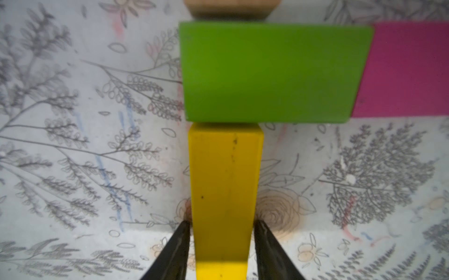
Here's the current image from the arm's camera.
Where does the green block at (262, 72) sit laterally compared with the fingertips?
Probably 0.013 m to the right.
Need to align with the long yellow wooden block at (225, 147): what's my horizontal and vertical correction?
Move 0.001 m to the right and 0.058 m up to align with the long yellow wooden block at (225, 147).
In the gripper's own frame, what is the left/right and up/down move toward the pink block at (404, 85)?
Correction is 0.063 m to the right and 0.079 m up.
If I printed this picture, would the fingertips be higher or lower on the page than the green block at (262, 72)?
The fingertips are lower in the picture.
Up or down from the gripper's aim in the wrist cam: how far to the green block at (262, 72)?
You need 0.083 m up.
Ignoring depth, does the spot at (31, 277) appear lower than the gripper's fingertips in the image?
Yes.
